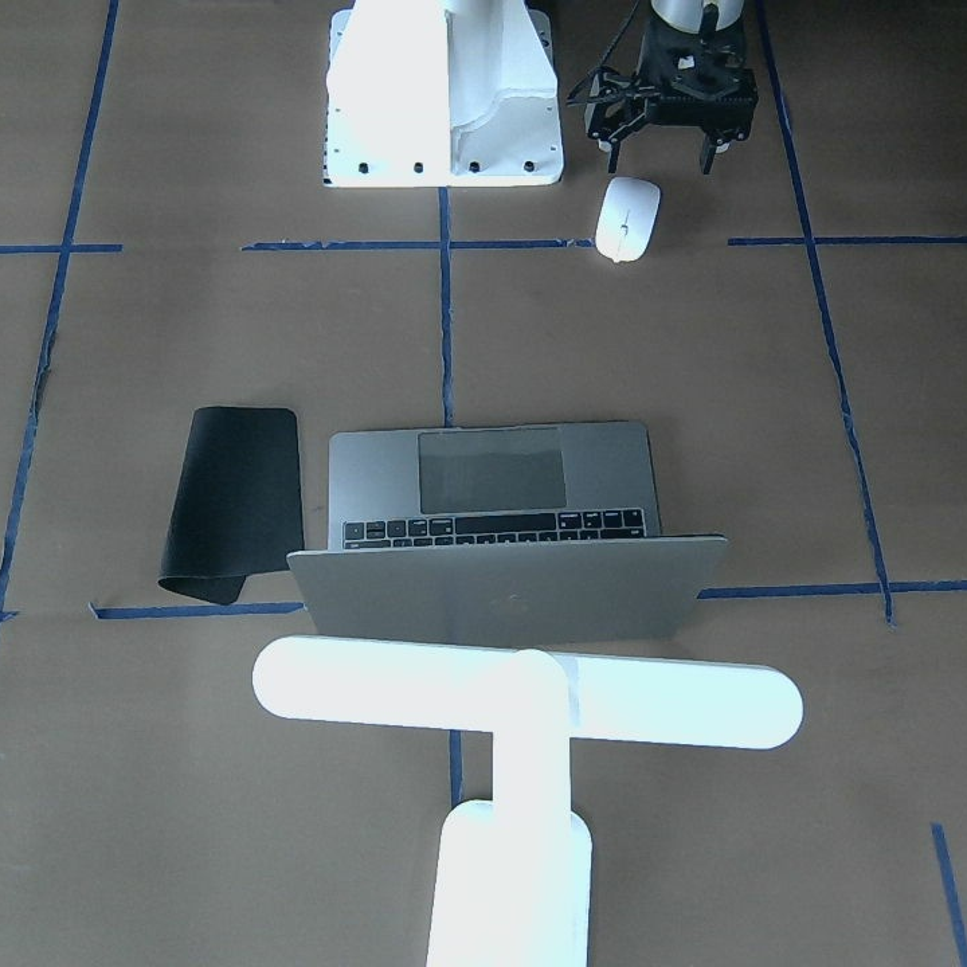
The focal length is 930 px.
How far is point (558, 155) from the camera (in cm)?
103.9
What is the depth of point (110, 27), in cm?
110.6
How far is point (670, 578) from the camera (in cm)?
68.9
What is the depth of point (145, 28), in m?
1.111
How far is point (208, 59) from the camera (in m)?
1.087
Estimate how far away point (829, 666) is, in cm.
82.4
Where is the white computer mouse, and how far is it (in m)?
(630, 207), 1.001 m
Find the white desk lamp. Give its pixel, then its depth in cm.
(513, 876), 42.1 cm
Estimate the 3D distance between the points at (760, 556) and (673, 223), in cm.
38.9
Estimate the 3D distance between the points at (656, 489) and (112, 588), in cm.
50.4
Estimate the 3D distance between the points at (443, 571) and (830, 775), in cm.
39.0
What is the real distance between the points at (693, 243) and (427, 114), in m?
0.325
